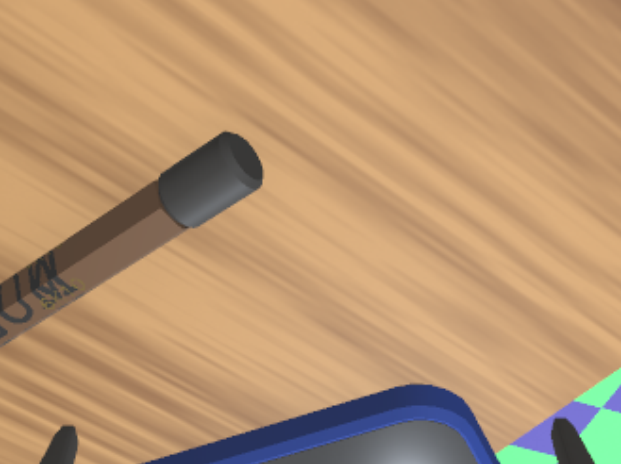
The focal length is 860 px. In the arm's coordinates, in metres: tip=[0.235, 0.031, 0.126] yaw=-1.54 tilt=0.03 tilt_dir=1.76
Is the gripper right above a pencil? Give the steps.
Pencil: pixel (17, 304)
Spot straight below the gripper: (318, 277)
Offset right in the image ≈ -0.048 m
Offset up in the image ≈ 0.001 m
Image right, in the arm's axes = (cos(yaw), sin(yaw)) = (cos(-1.54), sin(-1.54)) = (0.031, -1.000)
Image up, in the arm's axes = (-sin(yaw), cos(yaw)) = (1.000, 0.031)
Move = offset right · image right + offset up · image up = -0.048 · (0.031, -1.000) + 0.001 · (1.000, 0.031) = (0.000, 0.048) m
Goal = tip + move = (0.235, 0.031) + (0.000, 0.048) = (0.235, 0.079) m
Length of the move = √(0.000² + 0.048²) = 0.048 m
Lined up (within 0.02 m)? 0.048 ≥ 0.02, so no
